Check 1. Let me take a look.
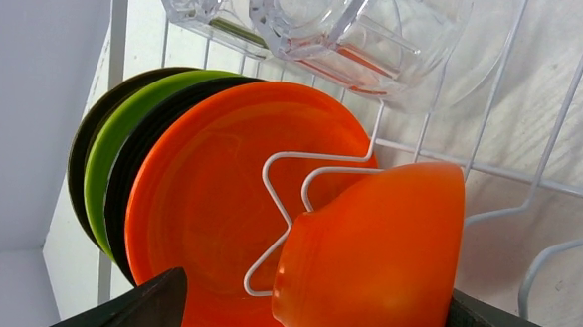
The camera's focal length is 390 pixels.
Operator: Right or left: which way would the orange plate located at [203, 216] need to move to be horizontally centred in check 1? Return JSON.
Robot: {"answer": "right"}
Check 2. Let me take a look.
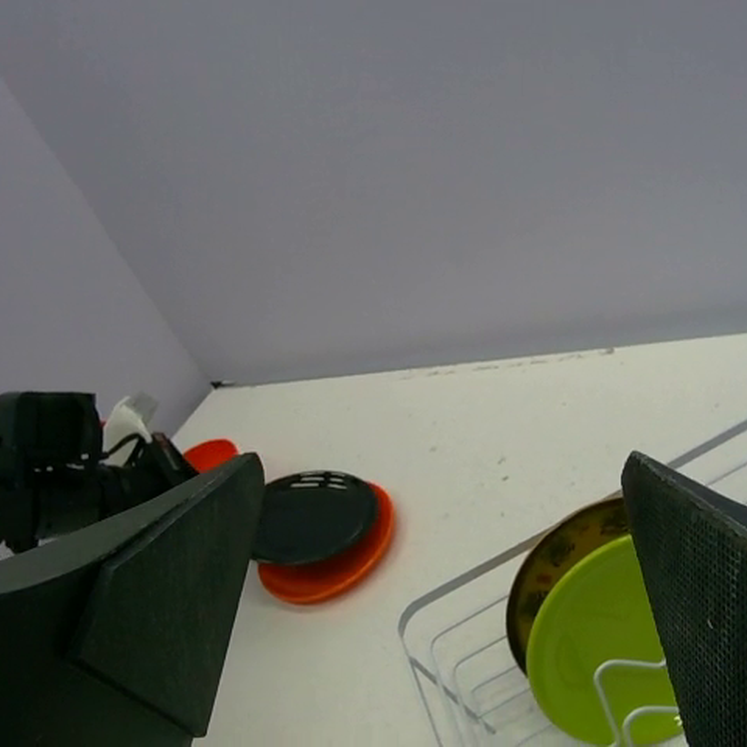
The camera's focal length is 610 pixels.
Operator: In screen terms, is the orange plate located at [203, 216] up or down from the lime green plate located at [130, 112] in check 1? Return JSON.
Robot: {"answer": "down"}
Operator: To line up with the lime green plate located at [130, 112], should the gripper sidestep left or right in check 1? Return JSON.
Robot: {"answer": "left"}
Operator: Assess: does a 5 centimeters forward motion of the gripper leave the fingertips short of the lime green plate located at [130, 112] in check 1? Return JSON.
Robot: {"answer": true}
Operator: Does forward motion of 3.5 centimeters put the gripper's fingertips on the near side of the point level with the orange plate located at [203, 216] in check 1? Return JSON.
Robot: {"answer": true}
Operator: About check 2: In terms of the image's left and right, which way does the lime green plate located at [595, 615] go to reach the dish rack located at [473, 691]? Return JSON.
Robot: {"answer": "left"}
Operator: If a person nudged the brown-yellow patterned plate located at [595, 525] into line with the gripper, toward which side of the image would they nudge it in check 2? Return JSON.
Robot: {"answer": "left"}
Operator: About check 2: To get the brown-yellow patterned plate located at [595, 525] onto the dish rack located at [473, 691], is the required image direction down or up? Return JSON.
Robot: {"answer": "down"}
